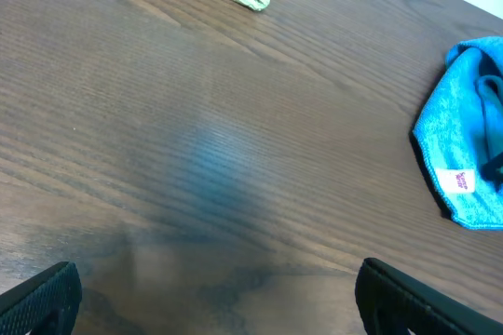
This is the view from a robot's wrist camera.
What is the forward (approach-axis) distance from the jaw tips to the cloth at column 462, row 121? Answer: 21.1 centimetres
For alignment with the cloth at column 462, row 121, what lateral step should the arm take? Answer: right 24.3 centimetres
